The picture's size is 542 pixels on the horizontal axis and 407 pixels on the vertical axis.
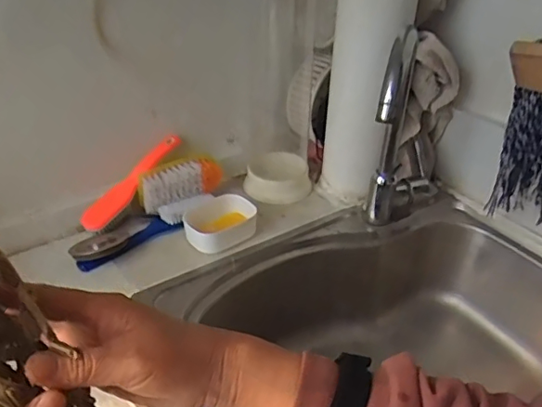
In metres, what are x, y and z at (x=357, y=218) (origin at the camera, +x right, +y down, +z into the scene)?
(0.134, 0.025, 0.863)

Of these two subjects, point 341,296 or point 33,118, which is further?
point 341,296

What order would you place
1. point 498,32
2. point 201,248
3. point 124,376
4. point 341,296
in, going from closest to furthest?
point 124,376 → point 498,32 → point 201,248 → point 341,296

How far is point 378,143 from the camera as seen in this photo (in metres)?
0.87

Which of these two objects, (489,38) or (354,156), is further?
(354,156)

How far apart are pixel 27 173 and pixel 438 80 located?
58.8 centimetres

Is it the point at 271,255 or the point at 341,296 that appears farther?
the point at 341,296

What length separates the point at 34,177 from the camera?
761 mm

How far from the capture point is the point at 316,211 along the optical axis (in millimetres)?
880

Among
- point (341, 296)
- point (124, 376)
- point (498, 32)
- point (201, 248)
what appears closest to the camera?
point (124, 376)

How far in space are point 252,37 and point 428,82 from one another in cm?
26.0

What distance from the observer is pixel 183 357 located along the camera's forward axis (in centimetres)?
32.2

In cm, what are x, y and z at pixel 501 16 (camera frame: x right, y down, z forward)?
(26.6, -21.4, 66.2)

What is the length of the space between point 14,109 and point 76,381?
21.02 inches

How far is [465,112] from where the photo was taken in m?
0.85

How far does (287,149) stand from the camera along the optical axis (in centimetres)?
97.3

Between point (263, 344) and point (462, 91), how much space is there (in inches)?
23.68

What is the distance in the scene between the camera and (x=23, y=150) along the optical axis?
74.4cm

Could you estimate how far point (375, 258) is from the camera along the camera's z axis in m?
0.88

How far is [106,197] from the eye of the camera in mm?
809

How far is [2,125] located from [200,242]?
29.7 centimetres

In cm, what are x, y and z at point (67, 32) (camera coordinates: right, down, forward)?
(-25.5, -21.2, 71.0)

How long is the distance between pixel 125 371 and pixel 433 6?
27.97 inches
